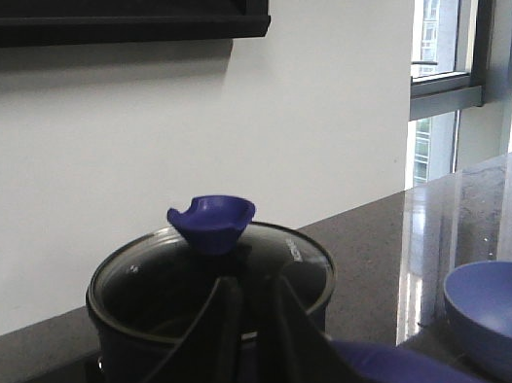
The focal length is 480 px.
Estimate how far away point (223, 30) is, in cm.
52.7
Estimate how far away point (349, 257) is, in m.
0.67
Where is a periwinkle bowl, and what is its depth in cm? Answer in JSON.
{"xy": [503, 306], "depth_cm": 47.8}
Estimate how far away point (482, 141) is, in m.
1.70
